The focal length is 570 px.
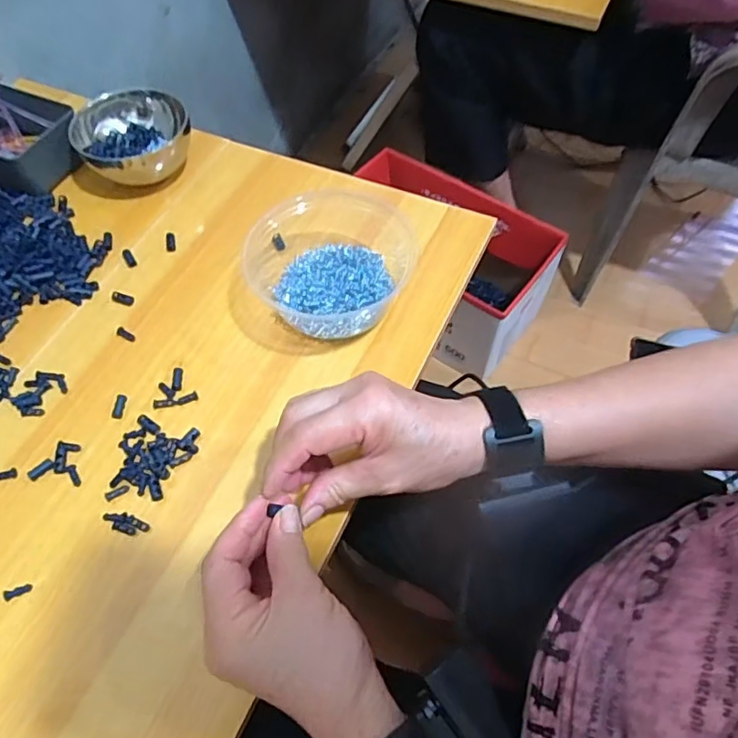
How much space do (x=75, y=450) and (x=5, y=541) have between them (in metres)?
0.08

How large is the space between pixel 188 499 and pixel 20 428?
150 millimetres

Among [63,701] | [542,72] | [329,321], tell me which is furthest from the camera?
[542,72]

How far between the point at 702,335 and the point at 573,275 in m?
0.47

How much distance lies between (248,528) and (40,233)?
38.3cm

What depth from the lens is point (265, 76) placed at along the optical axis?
4.362 feet

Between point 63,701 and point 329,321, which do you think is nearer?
point 63,701

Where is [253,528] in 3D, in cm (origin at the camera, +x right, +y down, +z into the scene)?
(-6.8, 9.4, 32.1)

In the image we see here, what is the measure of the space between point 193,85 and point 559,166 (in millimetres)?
862

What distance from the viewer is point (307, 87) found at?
4.581 ft

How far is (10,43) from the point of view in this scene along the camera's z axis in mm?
647

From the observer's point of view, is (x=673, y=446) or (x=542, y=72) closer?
(x=673, y=446)

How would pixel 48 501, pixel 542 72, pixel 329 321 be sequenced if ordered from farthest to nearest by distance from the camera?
pixel 542 72 → pixel 329 321 → pixel 48 501

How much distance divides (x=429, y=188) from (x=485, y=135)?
0.13 m

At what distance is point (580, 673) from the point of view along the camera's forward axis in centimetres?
33.3

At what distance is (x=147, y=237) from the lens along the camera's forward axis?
1.771 ft

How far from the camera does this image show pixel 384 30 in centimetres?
151.7

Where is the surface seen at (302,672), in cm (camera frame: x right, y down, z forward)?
(-3.4, 15.3, 27.2)

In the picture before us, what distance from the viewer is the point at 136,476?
0.40 metres

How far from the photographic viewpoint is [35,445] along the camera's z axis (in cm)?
41.9

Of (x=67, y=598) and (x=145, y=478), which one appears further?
(x=145, y=478)

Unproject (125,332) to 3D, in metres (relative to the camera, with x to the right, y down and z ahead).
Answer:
(-0.208, -0.030, 0.479)

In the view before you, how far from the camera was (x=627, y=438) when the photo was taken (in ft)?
1.17
